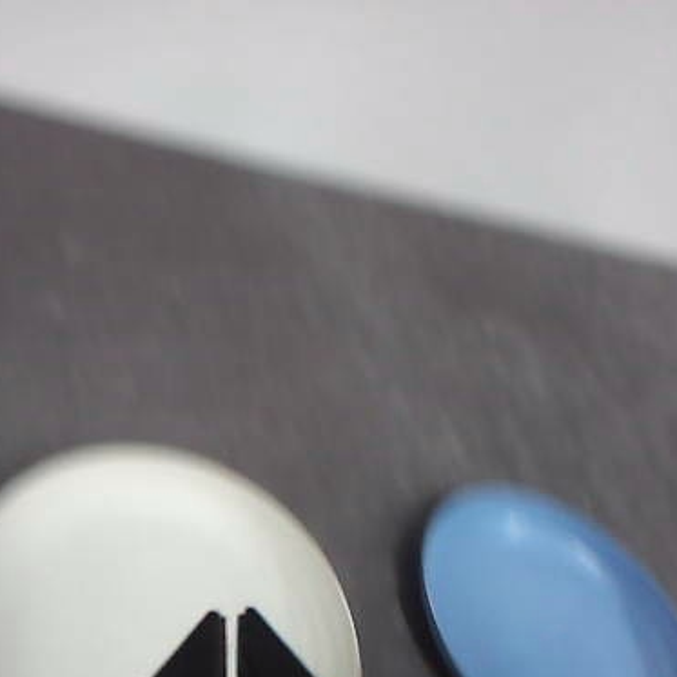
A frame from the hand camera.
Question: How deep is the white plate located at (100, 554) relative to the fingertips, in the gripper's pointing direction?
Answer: 27.8 centimetres

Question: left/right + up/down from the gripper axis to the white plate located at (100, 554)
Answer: 7.1 centimetres left, 13.8 centimetres down

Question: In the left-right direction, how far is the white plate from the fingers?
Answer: 7.1 centimetres left

